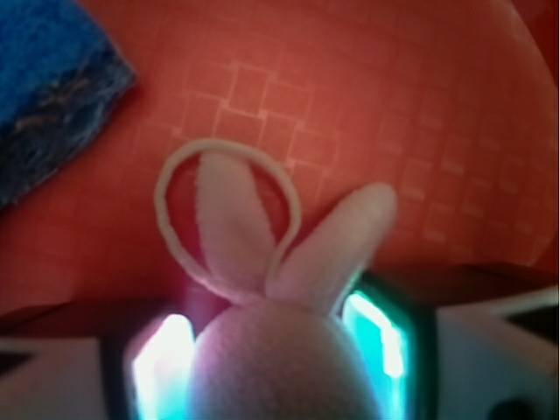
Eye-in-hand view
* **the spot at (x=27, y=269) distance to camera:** 7.4 cm
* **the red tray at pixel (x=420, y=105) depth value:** 8.0 cm
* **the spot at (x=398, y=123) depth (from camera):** 8.0 cm
